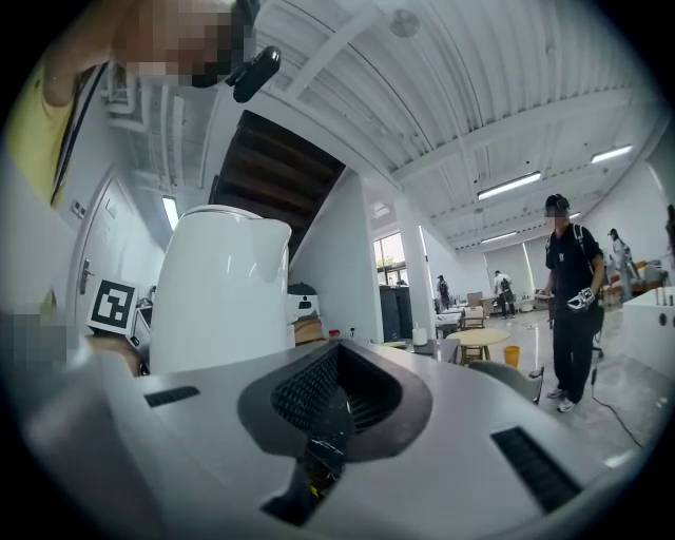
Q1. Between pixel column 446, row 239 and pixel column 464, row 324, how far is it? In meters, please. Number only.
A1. 3.844

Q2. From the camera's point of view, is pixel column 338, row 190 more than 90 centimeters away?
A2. Yes

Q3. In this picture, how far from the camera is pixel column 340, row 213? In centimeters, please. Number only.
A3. 200.7

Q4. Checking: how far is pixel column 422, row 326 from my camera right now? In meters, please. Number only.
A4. 2.007

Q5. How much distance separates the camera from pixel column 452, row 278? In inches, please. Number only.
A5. 210.1

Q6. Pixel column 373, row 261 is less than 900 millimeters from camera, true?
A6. No

